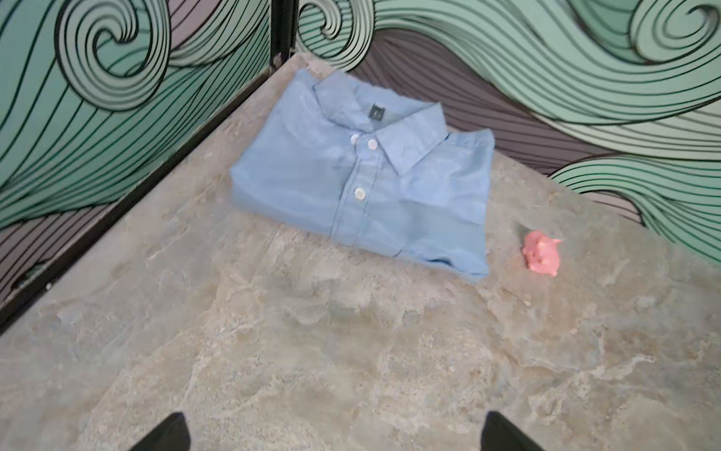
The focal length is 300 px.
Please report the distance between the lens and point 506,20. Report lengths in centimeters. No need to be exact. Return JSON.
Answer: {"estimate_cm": 40}
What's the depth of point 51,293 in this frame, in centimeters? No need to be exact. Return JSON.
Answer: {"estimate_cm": 21}
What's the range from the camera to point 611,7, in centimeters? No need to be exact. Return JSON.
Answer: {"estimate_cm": 36}
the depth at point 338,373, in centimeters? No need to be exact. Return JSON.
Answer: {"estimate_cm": 24}
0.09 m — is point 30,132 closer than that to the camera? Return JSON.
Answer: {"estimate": false}
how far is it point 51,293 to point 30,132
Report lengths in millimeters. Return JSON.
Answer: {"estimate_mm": 116}
